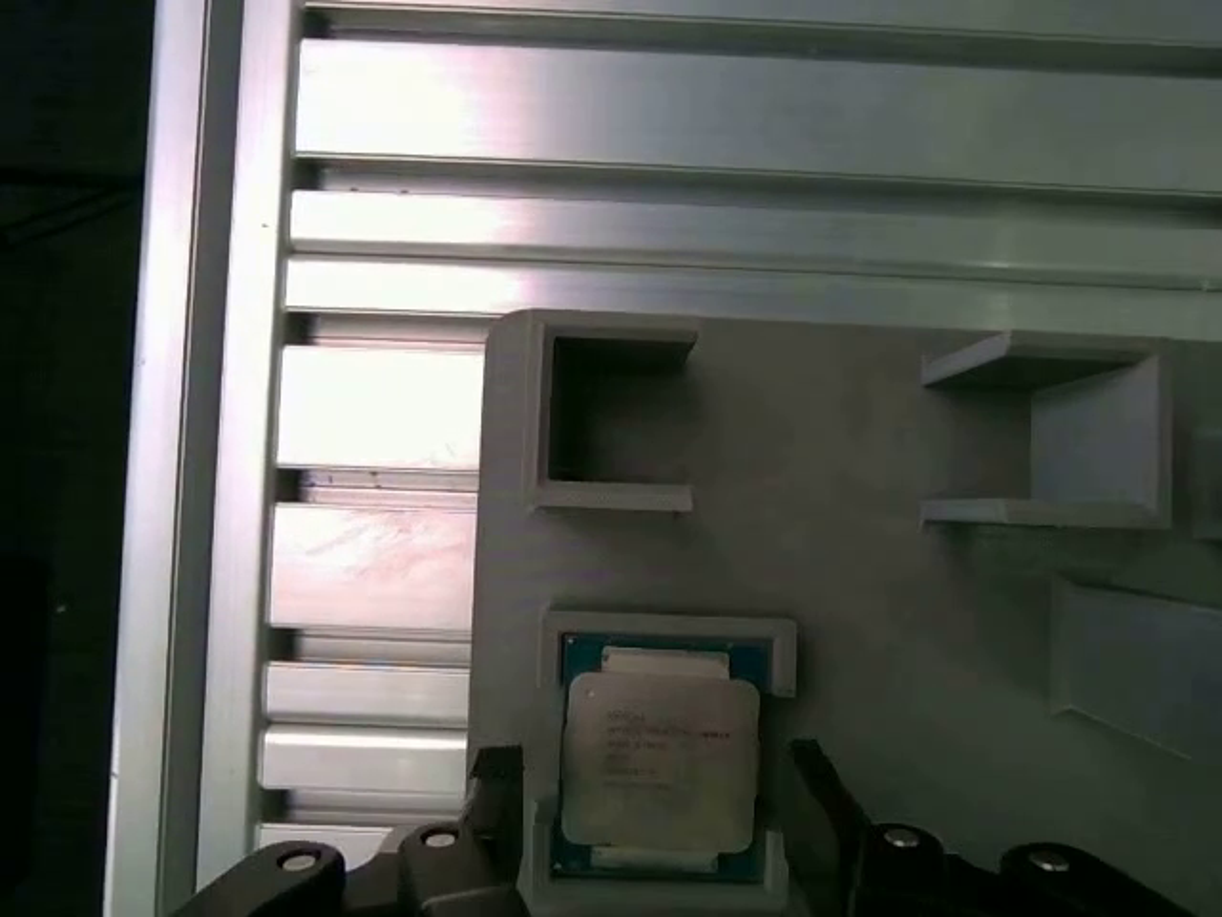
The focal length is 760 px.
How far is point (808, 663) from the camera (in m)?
0.18
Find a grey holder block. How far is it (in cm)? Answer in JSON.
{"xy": [1100, 396], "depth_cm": 16.0}
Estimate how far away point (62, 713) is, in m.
1.01
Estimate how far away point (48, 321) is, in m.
1.03
